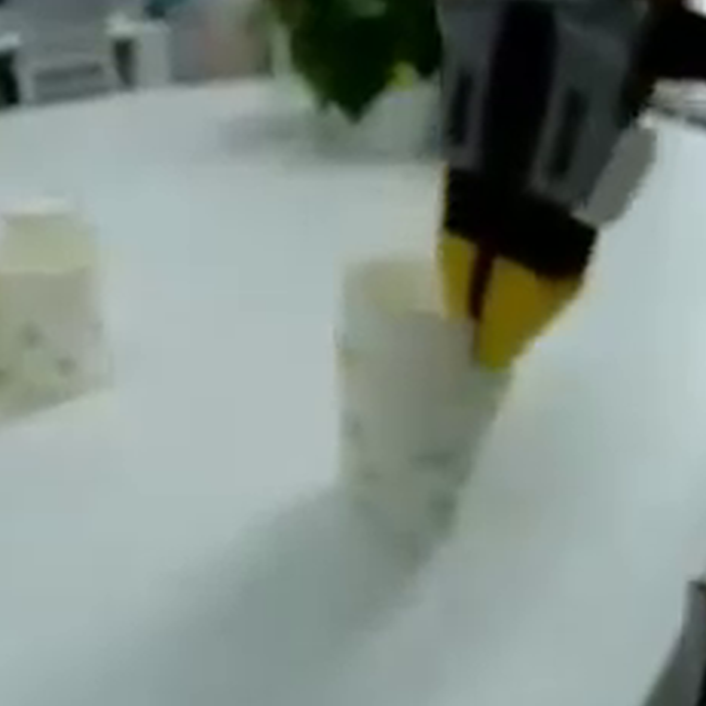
<question>What's the paper cup near (x=414, y=392)'s width (millimetres)? A rough figure will do. Spell it out.</question>
<answer>sixty-two millimetres</answer>
<question>How big is the paper cup near (x=414, y=392) along its longest side (millimetres)? A rough figure will do. Spell it out.</question>
<answer>one hundred twenty-one millimetres</answer>
<question>The paper cup near (x=414, y=392) to the green plant near (x=359, y=25), how far (millimetres)? A rough figure will do. Spell it out.</question>
<answer>six hundred fifteen millimetres</answer>
<question>Which has the lower depth value, the green plant or the paper cup near (x=414, y=392)?</question>
<answer>the paper cup</answer>
